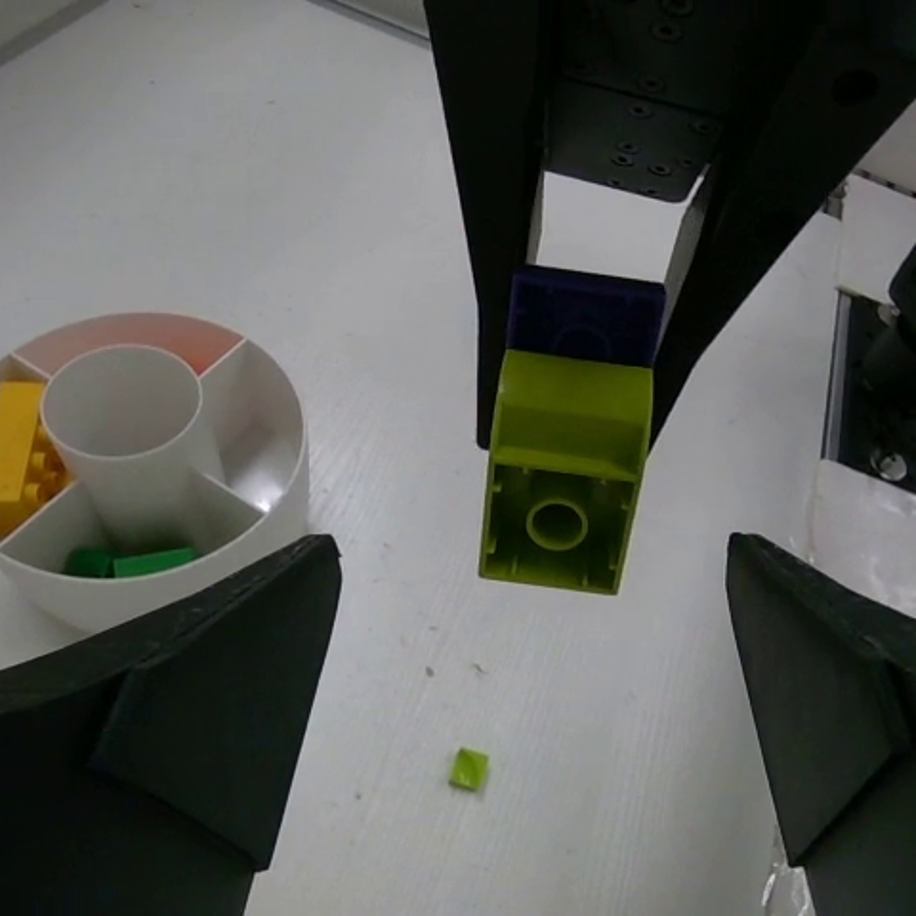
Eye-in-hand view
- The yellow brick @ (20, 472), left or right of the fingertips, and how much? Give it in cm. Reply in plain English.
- Relative to the jaws, the side-to-side position of the yellow brick @ (20, 472) is 22.3 cm to the left.
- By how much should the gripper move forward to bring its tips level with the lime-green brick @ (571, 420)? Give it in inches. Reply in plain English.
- The forward offset of the lime-green brick @ (571, 420) from the gripper's fingertips along the tool axis is 0.7 in.
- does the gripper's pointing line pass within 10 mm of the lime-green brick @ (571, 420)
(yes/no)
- No
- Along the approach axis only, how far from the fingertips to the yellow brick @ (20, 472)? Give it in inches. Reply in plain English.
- The axial distance from the jaws to the yellow brick @ (20, 472) is 4.6 in.
